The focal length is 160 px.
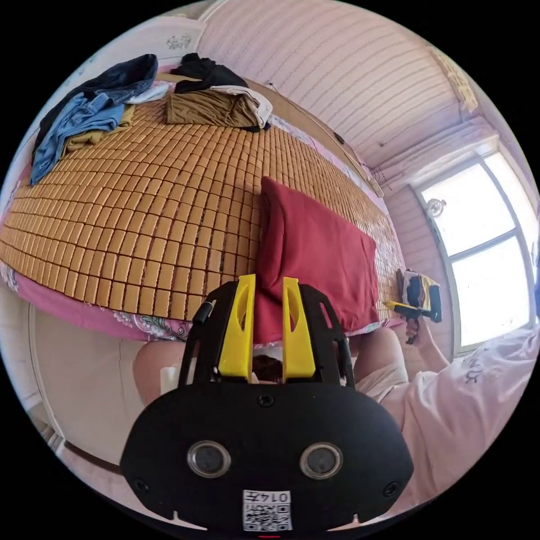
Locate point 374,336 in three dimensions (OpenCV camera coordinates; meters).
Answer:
(0.419, 0.244, 0.535)

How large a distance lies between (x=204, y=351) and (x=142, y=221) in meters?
0.252

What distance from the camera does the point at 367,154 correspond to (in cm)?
139.8

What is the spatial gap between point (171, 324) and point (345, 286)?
1.287ft

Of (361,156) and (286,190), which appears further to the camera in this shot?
(361,156)

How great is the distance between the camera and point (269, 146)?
43.7 cm

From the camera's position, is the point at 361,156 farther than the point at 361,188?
Yes

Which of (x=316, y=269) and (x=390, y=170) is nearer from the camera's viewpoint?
(x=316, y=269)

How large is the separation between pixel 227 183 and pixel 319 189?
37.4cm

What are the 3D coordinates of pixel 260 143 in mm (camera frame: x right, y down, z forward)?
(-36, -434, 414)

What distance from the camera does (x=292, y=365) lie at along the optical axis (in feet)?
0.206

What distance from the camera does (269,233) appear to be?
28.5 cm

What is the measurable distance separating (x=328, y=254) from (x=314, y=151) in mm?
659

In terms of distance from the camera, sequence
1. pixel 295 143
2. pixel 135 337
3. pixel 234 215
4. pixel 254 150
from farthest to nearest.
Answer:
pixel 295 143 → pixel 254 150 → pixel 234 215 → pixel 135 337

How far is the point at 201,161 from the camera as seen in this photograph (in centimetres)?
28.3

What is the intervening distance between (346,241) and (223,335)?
413mm

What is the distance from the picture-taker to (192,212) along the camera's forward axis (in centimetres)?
24.7

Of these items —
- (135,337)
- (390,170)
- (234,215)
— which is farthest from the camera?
(390,170)

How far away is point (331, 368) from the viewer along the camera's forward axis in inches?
2.37

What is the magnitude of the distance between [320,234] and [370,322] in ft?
1.154

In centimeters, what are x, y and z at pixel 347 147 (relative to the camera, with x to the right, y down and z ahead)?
(77.6, -131.7, 119.1)

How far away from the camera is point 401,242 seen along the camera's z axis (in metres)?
1.454

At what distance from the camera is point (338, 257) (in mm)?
374
